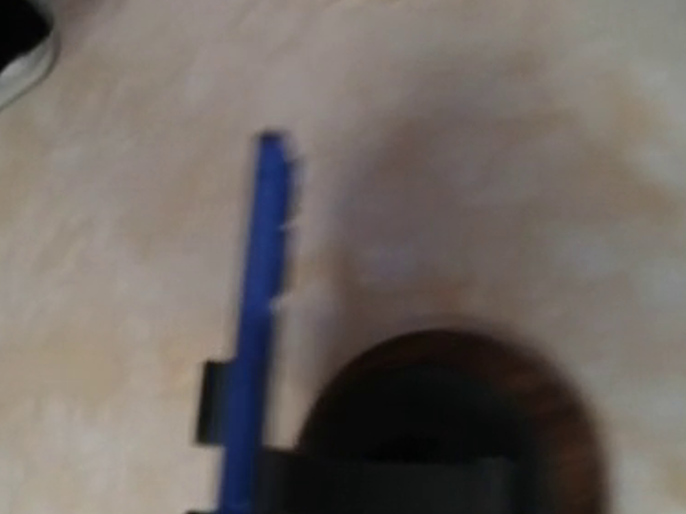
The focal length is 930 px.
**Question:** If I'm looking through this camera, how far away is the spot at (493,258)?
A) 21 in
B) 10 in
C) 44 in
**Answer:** B)

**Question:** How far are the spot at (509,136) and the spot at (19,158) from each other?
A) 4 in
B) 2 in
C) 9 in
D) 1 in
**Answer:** C)

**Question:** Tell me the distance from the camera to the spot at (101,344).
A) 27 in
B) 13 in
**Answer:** B)

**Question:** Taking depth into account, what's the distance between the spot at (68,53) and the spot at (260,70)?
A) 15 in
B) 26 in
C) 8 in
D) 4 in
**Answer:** D)

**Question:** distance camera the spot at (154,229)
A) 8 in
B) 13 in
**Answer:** B)

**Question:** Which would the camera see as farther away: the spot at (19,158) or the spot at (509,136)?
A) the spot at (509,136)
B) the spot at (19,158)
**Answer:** B)

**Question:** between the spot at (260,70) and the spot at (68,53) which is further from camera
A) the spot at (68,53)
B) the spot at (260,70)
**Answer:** A)

